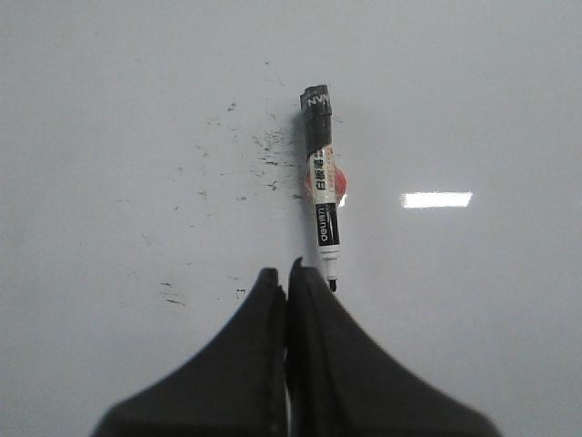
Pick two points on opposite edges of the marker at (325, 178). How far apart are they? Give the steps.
Actual size ≈ 13.8 cm
Endpoints: (317, 86), (336, 289)
Size in pixels = √((336 − 317)² + (289 − 86)²) = 204 px
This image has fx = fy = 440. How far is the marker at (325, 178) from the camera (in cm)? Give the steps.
Depth = focal length × actual size / size in pixels = 440 × 13.8 / 204 = 29.8 cm
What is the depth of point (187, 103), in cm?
32.7
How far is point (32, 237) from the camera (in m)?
0.321
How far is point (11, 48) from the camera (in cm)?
33.6
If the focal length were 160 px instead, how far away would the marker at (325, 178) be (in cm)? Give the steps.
Depth = focal length × actual size / size in pixels = 160 × 13.8 / 204 = 10.8 cm
